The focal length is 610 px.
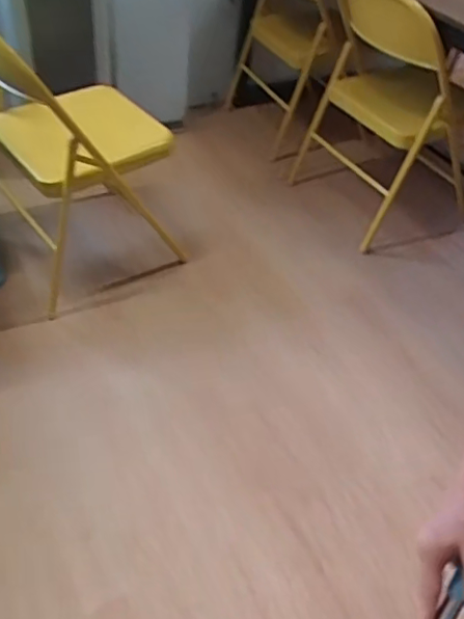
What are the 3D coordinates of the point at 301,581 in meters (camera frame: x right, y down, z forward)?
(0.136, 0.532, 1.197)

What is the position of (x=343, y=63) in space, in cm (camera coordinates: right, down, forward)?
(38.1, -84.3, 209.1)

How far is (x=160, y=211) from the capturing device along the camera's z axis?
6.379ft

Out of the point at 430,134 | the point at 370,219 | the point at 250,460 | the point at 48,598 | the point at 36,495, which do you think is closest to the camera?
the point at 48,598

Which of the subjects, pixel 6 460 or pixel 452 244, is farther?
pixel 452 244

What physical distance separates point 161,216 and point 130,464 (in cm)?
80.2

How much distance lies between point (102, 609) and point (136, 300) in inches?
34.99

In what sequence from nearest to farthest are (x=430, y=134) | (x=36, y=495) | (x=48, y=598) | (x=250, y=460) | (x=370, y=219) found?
1. (x=48, y=598)
2. (x=36, y=495)
3. (x=250, y=460)
4. (x=430, y=134)
5. (x=370, y=219)

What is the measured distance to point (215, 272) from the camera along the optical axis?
1900mm

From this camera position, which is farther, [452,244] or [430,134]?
[452,244]

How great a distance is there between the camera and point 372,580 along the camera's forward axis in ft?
3.93

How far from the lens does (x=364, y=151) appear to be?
2.56 meters

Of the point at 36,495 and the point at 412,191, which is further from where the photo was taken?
the point at 412,191

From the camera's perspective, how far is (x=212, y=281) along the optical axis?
188.3 centimetres

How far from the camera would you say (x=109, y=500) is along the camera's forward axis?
1.34 metres

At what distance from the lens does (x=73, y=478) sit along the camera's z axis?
1.36m

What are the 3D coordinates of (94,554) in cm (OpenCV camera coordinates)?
(-27.7, 49.4, 121.9)

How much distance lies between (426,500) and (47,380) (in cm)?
95.3

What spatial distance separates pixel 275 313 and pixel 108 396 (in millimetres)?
591

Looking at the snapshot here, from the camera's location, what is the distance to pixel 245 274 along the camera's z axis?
1921 mm

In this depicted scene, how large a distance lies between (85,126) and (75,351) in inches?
23.59

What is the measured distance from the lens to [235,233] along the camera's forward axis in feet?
6.56

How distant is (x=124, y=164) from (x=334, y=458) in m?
0.92
